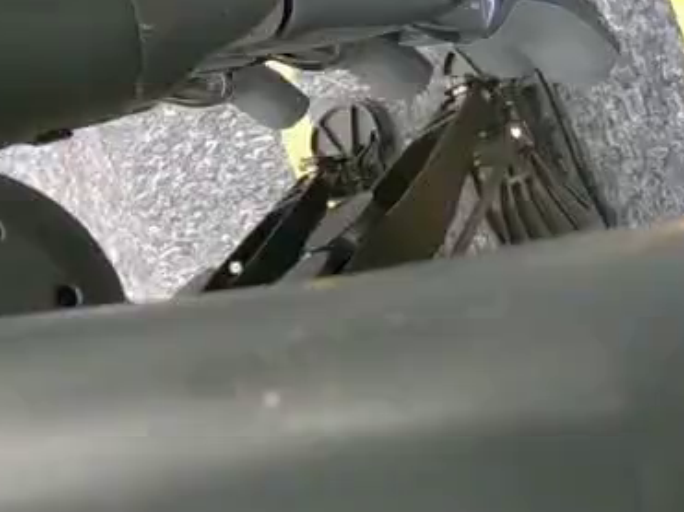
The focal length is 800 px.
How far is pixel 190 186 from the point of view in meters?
0.69

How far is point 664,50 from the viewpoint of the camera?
0.45 metres

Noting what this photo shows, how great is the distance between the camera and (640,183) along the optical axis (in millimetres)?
481

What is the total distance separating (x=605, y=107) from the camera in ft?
1.60
